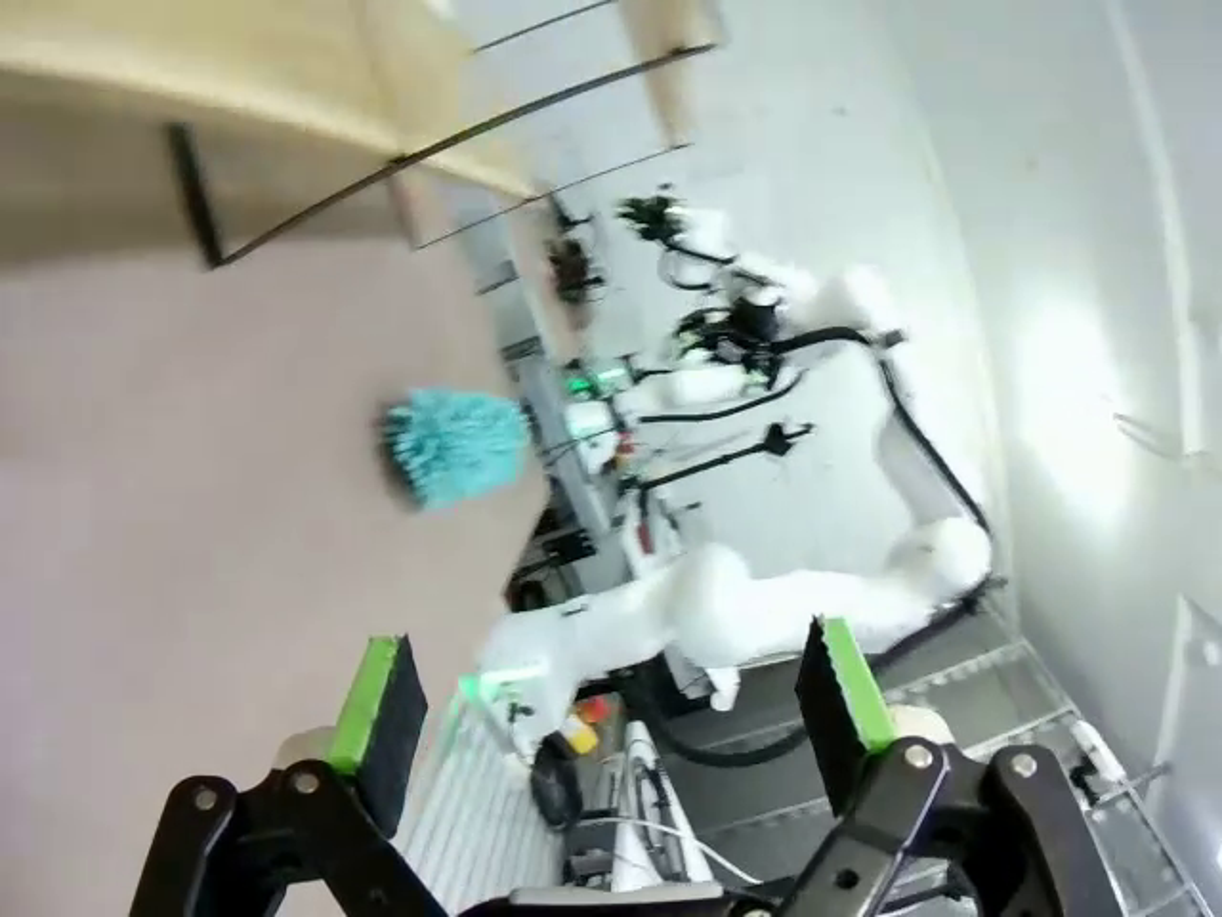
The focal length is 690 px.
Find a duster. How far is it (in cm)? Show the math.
Location: (455, 446)
Edges: (439, 388), (471, 498)
Span in the image = sqrt((471 - 439)^2 + (498 - 388)^2) = 115 px
Physical span ≈ 11.7 cm
Depth = focal length * physical span / span in the image = 690 * 11.7 / 115 = 70.2 cm
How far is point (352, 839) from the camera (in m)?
0.081
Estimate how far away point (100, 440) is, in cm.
28.8
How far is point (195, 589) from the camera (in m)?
0.332
